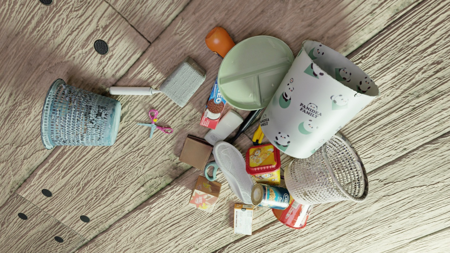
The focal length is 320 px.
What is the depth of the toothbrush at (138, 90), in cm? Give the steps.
Edges: (108, 90), (161, 91)
True size across the line of sight: about 16.9 cm
Apparent size = sqrt((161 - 108)^2 + (91 - 90)^2) = 53 px
Depth = focal length * true size / apparent size = 320 * 16.9 / 53 = 102.0 cm
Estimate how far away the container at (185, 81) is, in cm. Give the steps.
Edges: (197, 63), (169, 98)
True size across the line of sight: about 13.3 cm
Apparent size = sqrt((197 - 169)^2 + (98 - 63)^2) = 45 px
Depth = focal length * true size / apparent size = 320 * 13.3 / 45 = 94.6 cm
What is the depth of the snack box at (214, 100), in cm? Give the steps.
Edges: (217, 78), (200, 124)
True size across the line of sight: about 15.4 cm
Apparent size = sqrt((217 - 200)^2 + (124 - 78)^2) = 49 px
Depth = focal length * true size / apparent size = 320 * 15.4 / 49 = 100.6 cm
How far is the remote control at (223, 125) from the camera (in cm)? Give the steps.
Edges: (238, 113), (209, 143)
True size across the line of sight: about 13.8 cm
Apparent size = sqrt((238 - 209)^2 + (143 - 113)^2) = 42 px
Depth = focal length * true size / apparent size = 320 * 13.8 / 42 = 105.1 cm
